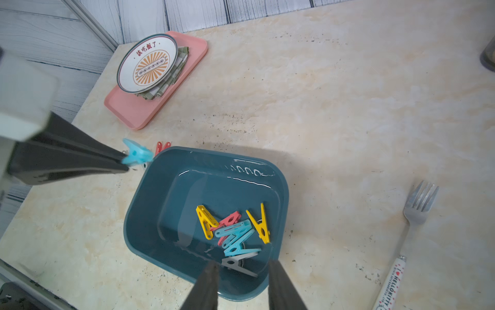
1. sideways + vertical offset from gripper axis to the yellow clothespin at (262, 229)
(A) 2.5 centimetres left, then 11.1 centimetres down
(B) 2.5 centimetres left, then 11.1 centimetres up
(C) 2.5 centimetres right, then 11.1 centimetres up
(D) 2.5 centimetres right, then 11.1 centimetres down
D
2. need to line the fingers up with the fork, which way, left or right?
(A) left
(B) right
B
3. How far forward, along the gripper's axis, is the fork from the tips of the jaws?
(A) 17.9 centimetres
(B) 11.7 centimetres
B
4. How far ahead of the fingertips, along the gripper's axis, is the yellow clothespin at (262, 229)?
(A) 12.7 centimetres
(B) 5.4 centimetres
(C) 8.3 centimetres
A
